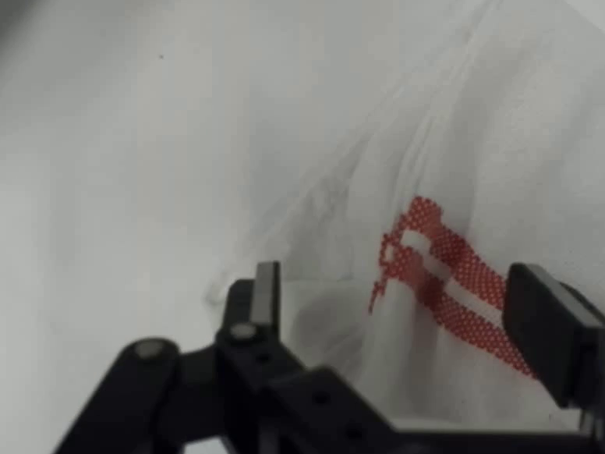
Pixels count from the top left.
What's farther from the viewpoint: the surface at (183, 403) or the towel at (553, 127)?

The towel at (553, 127)

The surface at (158, 223) or the surface at (168, 378), which one's closer?

The surface at (168, 378)

How far is the surface at (140, 299) from the towel at (553, 127)? No need to be exact.

15 cm

From the camera, how far is the surface at (140, 299)? No need to be exact.

21 cm

